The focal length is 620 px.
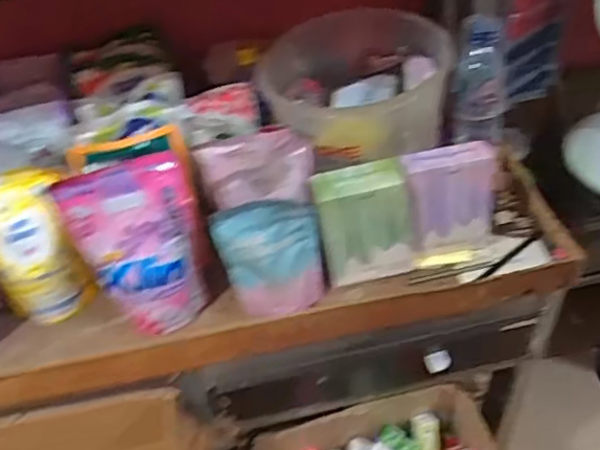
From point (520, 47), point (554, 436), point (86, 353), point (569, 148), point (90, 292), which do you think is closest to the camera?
point (86, 353)

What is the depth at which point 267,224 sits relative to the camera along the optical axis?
73.1 cm

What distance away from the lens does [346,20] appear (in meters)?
0.915

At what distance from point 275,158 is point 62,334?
1.190 ft

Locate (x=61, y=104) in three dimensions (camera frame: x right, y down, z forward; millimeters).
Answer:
(-332, -168, 859)

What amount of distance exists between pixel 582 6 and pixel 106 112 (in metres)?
0.831

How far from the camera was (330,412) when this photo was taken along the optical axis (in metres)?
0.929

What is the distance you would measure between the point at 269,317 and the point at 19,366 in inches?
11.98

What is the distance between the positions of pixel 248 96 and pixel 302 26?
146mm

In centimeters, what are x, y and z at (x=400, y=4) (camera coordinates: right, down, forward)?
(14.5, -31.6, 88.9)

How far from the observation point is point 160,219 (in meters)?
0.734

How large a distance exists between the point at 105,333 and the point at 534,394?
1.179 metres

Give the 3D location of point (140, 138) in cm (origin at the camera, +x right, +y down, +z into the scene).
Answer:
(-19.7, -10.7, 76.6)

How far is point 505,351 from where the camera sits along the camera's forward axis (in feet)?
2.948

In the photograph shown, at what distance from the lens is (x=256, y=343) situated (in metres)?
0.782

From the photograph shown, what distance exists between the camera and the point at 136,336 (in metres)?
0.764

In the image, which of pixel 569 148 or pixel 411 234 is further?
pixel 569 148

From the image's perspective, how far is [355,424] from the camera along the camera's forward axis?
970 millimetres

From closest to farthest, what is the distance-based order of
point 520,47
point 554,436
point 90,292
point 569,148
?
point 90,292
point 520,47
point 569,148
point 554,436

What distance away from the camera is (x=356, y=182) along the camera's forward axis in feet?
2.418

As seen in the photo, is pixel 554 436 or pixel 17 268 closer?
pixel 17 268

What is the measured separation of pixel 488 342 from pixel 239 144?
0.445 metres

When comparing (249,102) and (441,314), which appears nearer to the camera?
(441,314)
